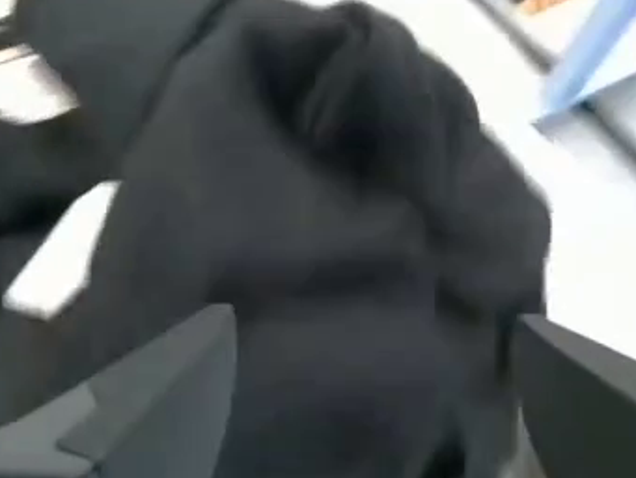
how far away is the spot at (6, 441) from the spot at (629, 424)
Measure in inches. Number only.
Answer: 2.8
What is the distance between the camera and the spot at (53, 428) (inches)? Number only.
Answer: 2.5
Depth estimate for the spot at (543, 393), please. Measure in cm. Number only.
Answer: 9.4
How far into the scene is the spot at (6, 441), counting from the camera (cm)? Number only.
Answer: 6.1
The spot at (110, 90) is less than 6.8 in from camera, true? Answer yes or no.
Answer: No
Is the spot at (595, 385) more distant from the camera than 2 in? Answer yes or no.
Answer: Yes
